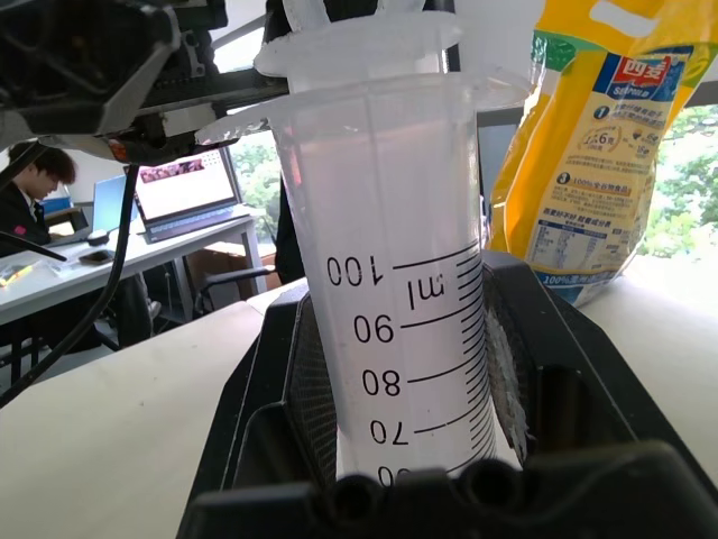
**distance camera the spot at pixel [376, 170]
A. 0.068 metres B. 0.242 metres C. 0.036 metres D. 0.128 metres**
A

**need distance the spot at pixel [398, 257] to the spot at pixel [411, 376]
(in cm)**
2.1 centimetres

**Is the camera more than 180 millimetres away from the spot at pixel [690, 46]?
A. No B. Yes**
B

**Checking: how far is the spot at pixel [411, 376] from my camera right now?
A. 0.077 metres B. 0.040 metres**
A

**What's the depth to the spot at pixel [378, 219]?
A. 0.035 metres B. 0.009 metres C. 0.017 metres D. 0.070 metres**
D

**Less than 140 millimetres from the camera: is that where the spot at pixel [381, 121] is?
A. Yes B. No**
A

